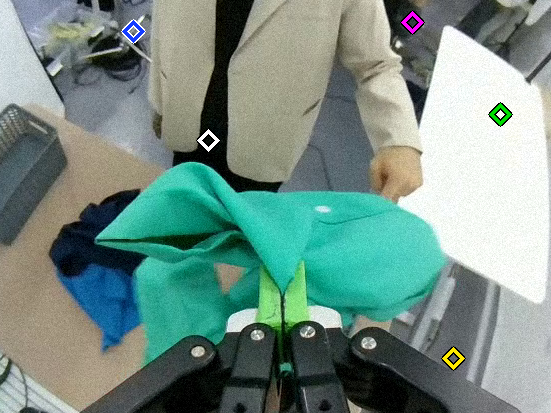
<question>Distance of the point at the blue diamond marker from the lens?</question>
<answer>2.11 meters.</answer>
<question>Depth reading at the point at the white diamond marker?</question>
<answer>0.96 meters.</answer>
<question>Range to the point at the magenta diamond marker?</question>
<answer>2.45 meters.</answer>
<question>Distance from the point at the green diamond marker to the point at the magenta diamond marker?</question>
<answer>1.60 meters.</answer>
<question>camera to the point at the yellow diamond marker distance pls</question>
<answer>1.70 meters.</answer>
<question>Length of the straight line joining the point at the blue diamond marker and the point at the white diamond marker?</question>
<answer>1.68 meters.</answer>
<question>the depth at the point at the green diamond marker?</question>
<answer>1.25 meters.</answer>
